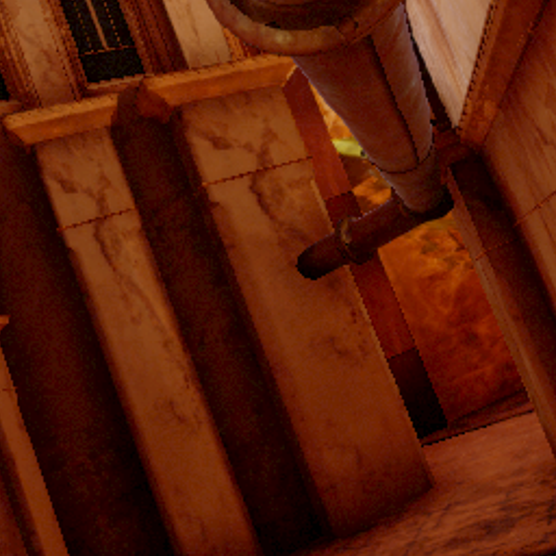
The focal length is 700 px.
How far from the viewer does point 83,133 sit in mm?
10882

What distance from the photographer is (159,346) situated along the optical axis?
414 inches

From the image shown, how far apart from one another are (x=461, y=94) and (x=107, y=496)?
24.4ft

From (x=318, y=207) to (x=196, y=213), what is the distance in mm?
2011

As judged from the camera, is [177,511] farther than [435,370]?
No

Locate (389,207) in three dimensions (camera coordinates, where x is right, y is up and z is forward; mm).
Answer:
(1523, 960, 9208)

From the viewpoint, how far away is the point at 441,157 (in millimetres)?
6140

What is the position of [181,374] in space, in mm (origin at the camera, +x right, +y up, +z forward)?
(-1402, -1419, 10505)

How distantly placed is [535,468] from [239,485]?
14.4ft

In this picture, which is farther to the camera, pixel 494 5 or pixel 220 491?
pixel 220 491

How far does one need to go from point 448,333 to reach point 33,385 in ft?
31.5

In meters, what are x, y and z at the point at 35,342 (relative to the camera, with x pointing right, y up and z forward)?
(-3.48, -0.91, 10.38)

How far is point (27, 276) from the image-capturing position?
1055 centimetres

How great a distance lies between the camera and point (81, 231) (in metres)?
10.6

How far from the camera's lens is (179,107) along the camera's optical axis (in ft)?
36.7

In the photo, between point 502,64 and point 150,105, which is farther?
point 150,105

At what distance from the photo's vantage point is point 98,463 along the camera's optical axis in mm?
10272

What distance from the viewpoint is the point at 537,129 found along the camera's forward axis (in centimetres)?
403

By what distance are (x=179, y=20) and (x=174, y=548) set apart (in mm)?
8355

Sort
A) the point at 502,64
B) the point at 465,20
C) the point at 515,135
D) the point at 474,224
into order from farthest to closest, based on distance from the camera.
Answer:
the point at 474,224
the point at 465,20
the point at 515,135
the point at 502,64

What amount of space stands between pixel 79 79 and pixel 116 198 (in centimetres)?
221

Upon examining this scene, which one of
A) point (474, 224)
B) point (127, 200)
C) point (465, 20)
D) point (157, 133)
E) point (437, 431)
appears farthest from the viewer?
point (437, 431)

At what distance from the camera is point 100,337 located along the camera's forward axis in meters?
10.4
